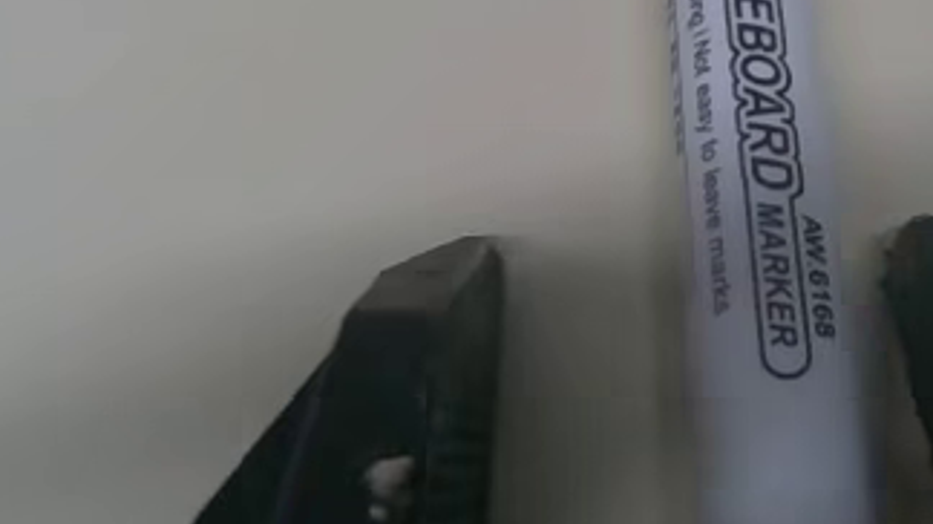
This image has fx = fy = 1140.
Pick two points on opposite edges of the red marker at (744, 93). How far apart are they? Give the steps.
Actual size ≈ 1.3 cm
Endpoints: (677, 99), (818, 87)
Size in the image = √((818 - 677)² + (99 - 87)²) = 142 px
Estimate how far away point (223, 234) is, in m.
0.109
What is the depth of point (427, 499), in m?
0.069
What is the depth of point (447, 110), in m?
0.115
